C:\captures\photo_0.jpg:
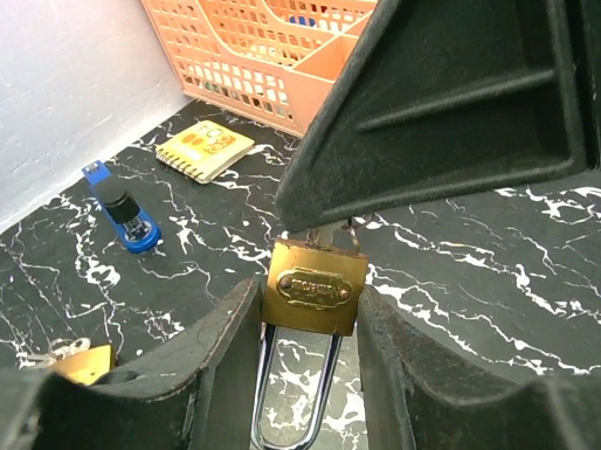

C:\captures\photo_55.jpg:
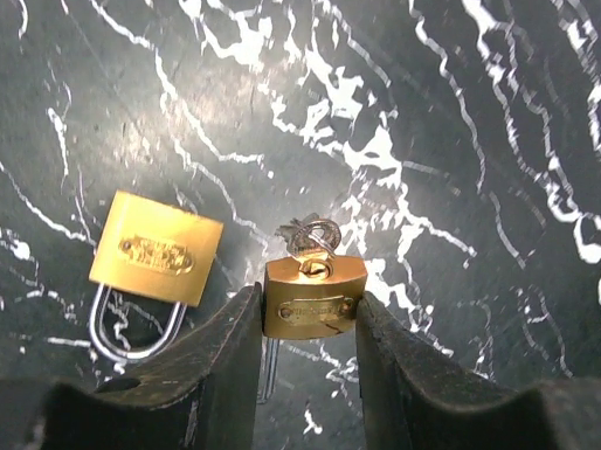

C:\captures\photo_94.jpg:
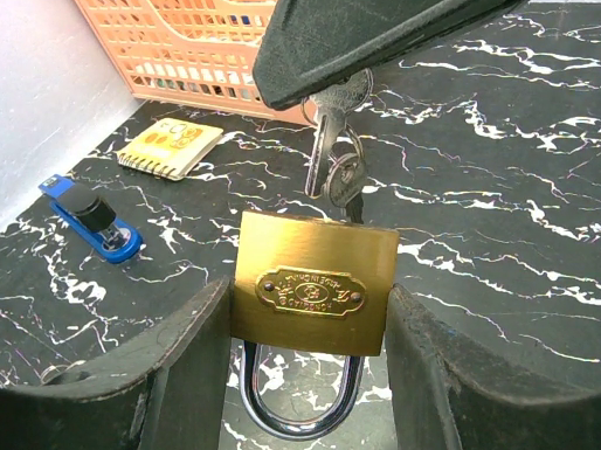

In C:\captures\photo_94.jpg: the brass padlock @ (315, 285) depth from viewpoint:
134 mm
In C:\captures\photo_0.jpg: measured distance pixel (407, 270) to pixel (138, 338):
233 mm
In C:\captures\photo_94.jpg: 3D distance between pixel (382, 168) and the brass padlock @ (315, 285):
296 mm
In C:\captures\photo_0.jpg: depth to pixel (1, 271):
493 mm
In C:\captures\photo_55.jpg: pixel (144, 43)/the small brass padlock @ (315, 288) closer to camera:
the small brass padlock @ (315, 288)
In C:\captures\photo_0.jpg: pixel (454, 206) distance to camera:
412 mm
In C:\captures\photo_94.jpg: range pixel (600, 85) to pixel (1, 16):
602 mm
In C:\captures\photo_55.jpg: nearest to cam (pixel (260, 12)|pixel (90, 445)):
pixel (90, 445)
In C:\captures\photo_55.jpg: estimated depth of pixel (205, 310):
221 mm
